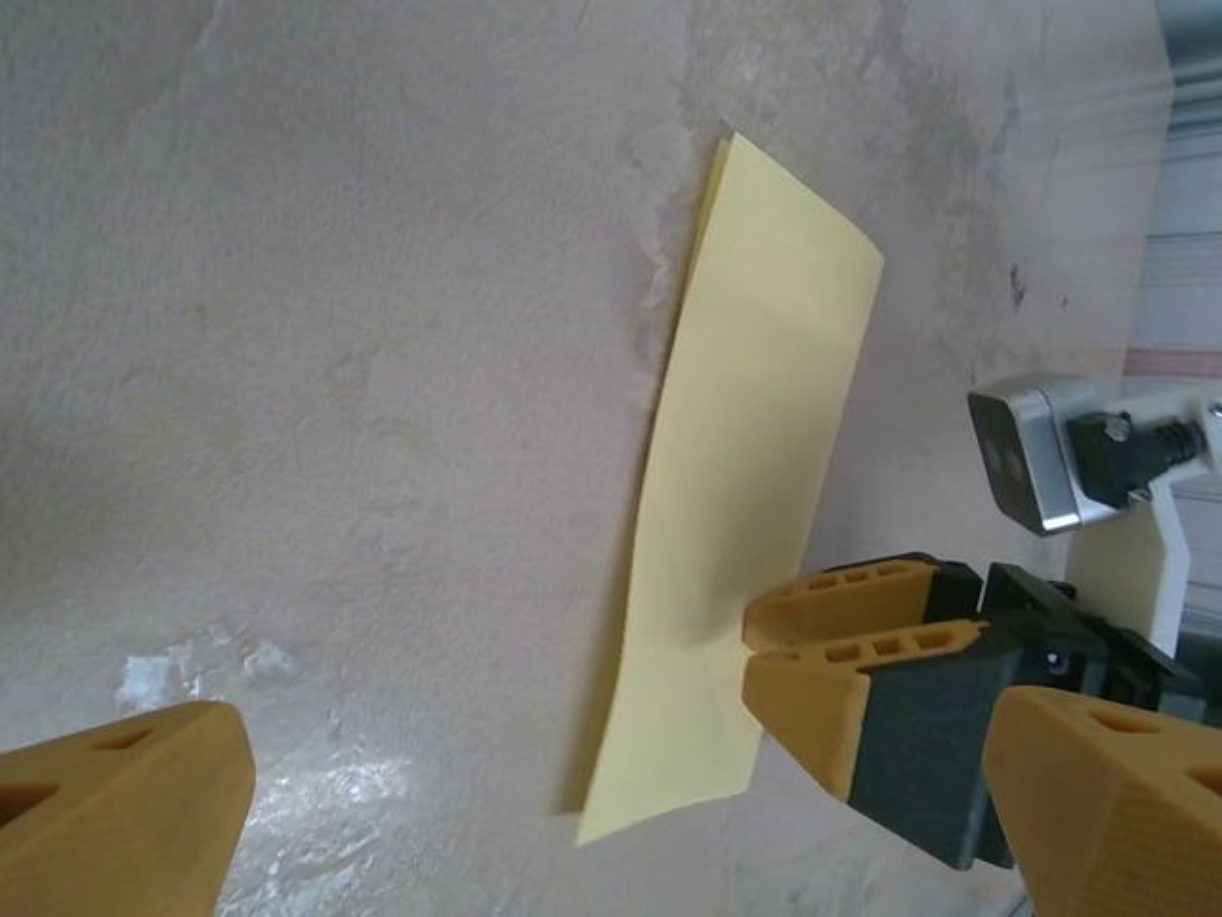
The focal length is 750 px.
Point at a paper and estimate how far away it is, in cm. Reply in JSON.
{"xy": [783, 281], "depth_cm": 24.1}
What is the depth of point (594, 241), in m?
0.180
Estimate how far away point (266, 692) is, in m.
0.137
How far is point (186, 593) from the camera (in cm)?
12.5
